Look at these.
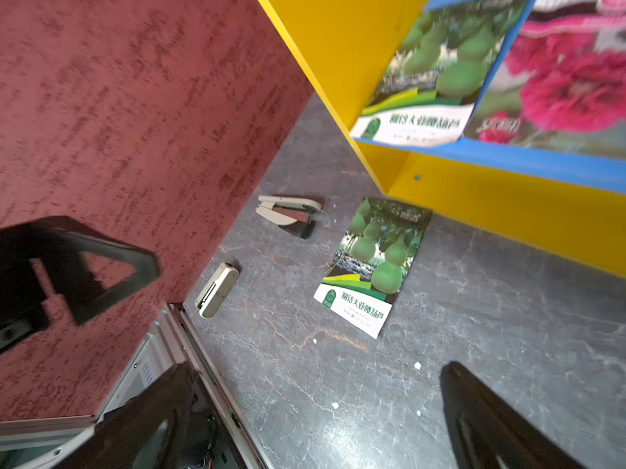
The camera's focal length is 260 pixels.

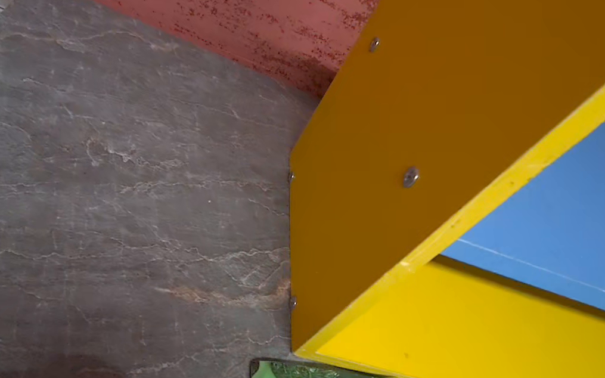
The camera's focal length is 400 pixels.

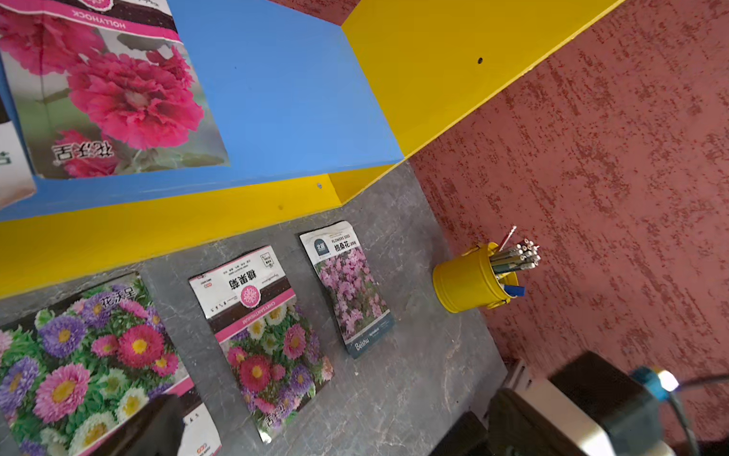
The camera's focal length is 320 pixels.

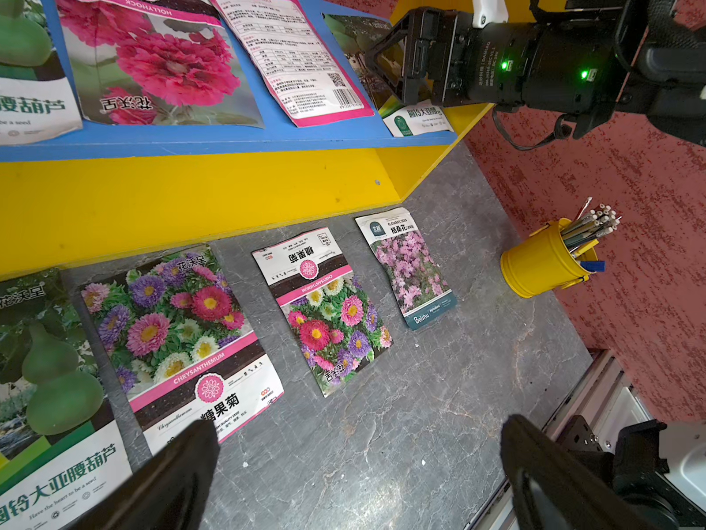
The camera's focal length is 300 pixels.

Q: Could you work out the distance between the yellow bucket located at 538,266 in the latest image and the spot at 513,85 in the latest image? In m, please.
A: 0.345 m
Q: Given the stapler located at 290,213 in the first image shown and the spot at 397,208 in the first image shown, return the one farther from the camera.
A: The stapler located at 290,213 in the first image shown
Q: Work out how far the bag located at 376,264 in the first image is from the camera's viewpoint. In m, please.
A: 0.380 m
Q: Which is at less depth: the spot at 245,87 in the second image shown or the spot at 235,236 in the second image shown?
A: The spot at 235,236 in the second image shown
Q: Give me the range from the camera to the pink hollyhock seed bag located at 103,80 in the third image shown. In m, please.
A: 0.185 m
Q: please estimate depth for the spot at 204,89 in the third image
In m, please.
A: 0.241 m
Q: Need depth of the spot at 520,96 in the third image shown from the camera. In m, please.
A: 0.661 m
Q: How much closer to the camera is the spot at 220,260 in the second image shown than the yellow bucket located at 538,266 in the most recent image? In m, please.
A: 0.197 m
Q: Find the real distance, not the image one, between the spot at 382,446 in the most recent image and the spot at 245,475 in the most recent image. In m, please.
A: 0.143 m
